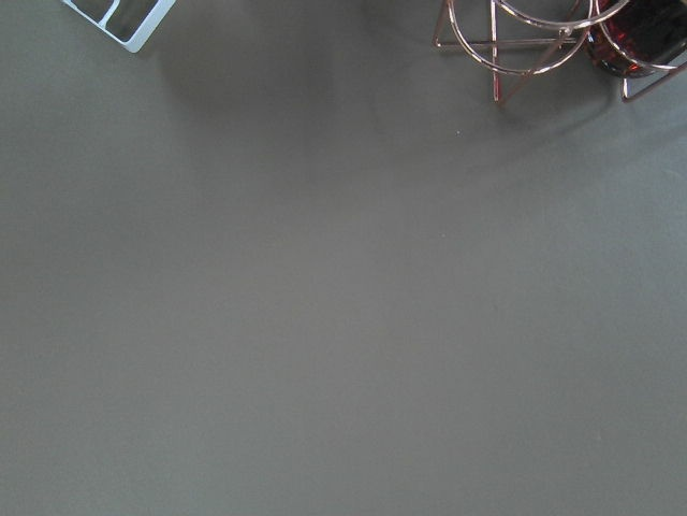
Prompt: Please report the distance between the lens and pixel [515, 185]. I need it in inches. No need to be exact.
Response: Approximately 14 inches

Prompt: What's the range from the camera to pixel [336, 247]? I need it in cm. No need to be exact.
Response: Approximately 36 centimeters

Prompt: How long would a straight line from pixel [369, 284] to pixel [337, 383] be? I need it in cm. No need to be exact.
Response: Approximately 7 centimeters

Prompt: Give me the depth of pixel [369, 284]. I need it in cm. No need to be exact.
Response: Approximately 36 centimeters

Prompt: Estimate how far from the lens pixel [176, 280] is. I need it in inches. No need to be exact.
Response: Approximately 14 inches

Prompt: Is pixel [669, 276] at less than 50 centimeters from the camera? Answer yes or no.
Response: Yes

